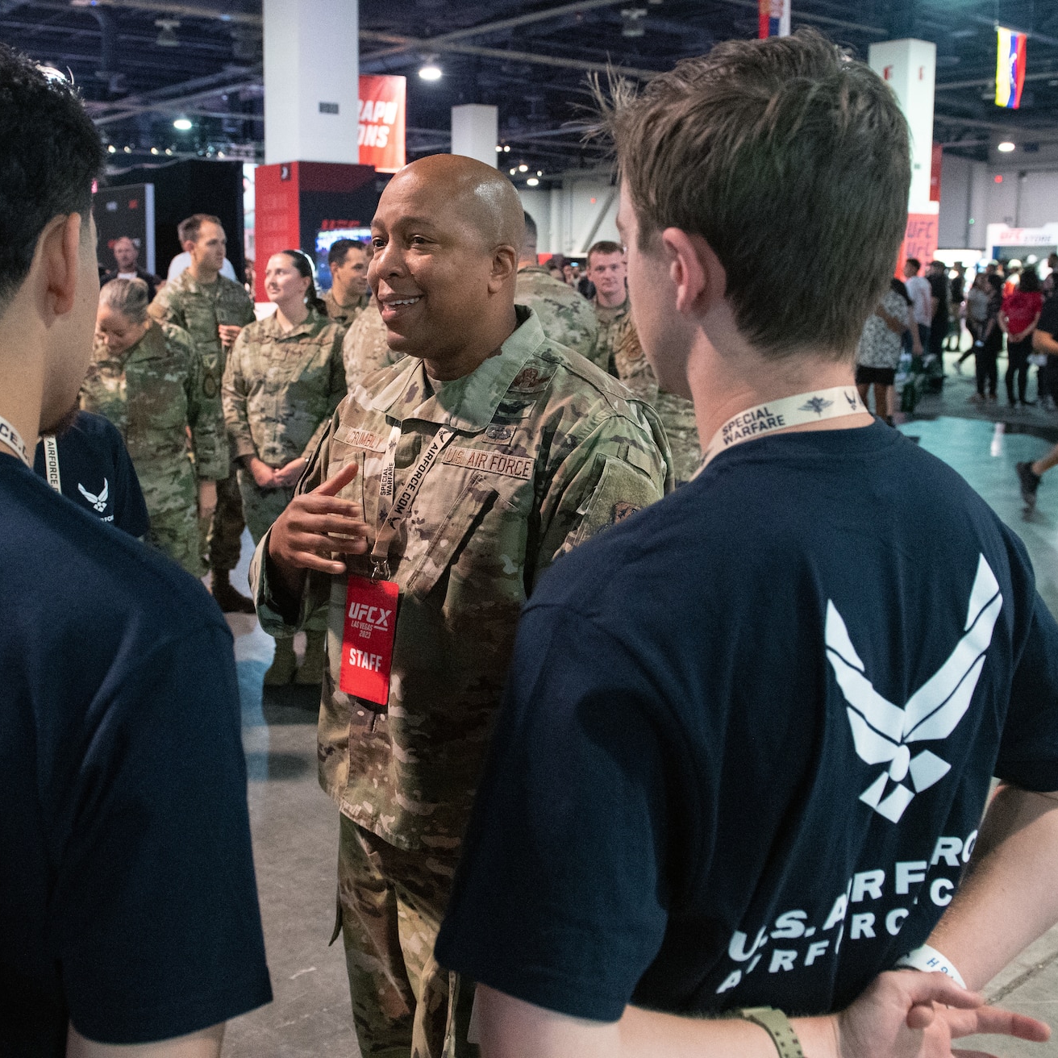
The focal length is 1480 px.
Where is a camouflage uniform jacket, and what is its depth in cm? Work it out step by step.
Position in the image: (459, 558)
Endpoints: (362, 824), (541, 326)
Apparent size = √((541 − 362)² + (824 − 326)²) = 529 px
True size ≈ 65.1 cm
Distance = focal length × true size ÷ apparent size = 1480 × 65.1 ÷ 529 = 182.1 cm
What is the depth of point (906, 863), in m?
1.184
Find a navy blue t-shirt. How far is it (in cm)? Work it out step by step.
Position in the image: (760, 734)
Endpoints: (485, 980), (1002, 526)
Apparent size = √((1002 − 485)² + (980 − 526)²) = 688 px
True size ≈ 51.5 cm
Distance = focal length × true size ÷ apparent size = 1480 × 51.5 ÷ 688 = 110.8 cm
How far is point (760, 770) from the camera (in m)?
1.090
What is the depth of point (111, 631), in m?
1.041
